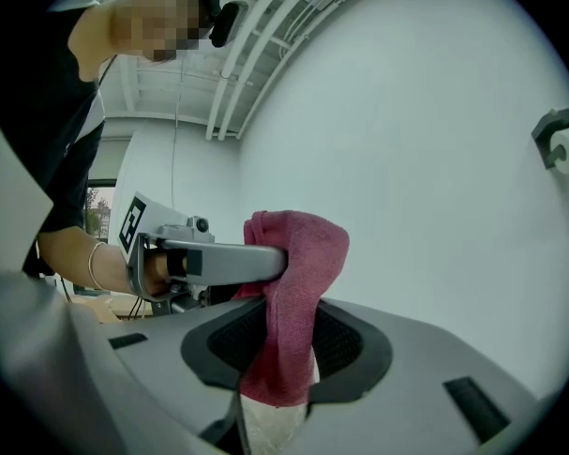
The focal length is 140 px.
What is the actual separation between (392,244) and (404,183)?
0.194m

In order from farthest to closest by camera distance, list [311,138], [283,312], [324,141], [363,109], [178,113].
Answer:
[178,113] > [311,138] > [324,141] > [363,109] > [283,312]

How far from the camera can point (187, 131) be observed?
1543mm

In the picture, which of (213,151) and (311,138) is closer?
(311,138)

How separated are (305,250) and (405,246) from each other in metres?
0.433

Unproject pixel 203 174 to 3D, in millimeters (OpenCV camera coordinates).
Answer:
(-1043, -677, 1620)

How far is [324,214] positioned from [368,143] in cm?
34.3

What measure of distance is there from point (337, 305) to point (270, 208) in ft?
3.261

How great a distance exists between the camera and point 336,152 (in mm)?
554

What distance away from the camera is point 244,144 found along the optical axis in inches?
69.18

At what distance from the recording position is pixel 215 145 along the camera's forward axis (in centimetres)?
175.1

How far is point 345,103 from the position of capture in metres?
0.491

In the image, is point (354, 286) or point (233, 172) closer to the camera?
point (354, 286)

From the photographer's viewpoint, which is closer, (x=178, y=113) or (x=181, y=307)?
(x=181, y=307)

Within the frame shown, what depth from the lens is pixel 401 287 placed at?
1.126 feet

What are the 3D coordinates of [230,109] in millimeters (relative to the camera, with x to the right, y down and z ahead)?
(-619, -1338, 1262)

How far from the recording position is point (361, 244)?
1.551 ft

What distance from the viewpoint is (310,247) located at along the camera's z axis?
0.308 feet

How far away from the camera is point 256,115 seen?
56.97 inches

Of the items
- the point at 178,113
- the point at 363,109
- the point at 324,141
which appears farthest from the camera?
the point at 178,113

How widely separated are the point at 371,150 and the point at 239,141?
84.27 inches

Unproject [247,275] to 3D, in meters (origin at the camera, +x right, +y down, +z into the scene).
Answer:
(-0.025, 0.031, 0.088)

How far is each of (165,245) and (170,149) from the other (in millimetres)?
2154
